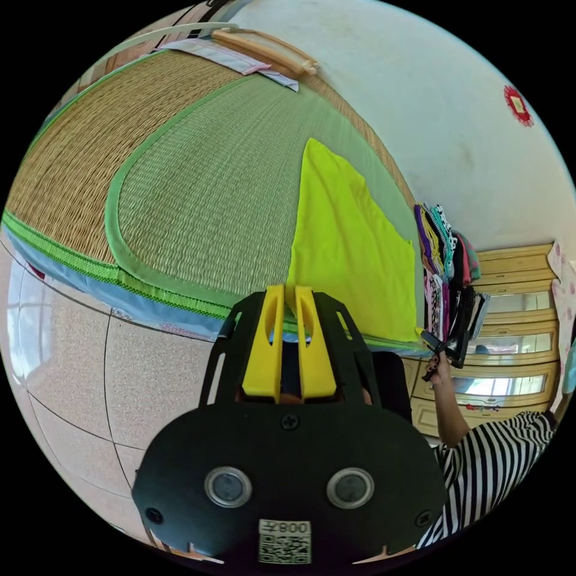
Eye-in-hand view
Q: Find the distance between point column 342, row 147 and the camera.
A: 15.1 in
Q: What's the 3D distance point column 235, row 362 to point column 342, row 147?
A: 22.6 in
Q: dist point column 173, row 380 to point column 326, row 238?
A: 31.4 in
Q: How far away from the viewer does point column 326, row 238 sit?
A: 10.3 in
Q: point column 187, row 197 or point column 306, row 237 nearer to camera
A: point column 187, row 197
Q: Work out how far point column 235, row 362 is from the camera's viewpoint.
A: 2.8 in
